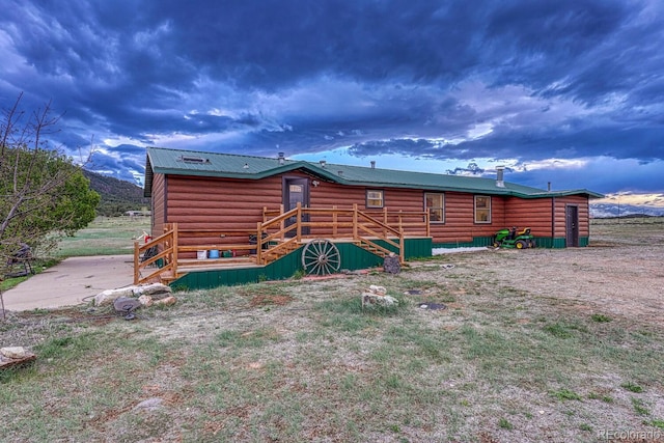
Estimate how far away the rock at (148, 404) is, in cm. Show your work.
Edge pixels: (134, 407), (163, 402)
Physical span: about 25.7 cm
Apparent span = sqrt((163 - 134)^2 + (407 - 402)^2) = 29 px
Focal length: about 330 px
Distance = focal length * physical span / apparent span = 330 * 25.7 / 29 = 292.4 cm
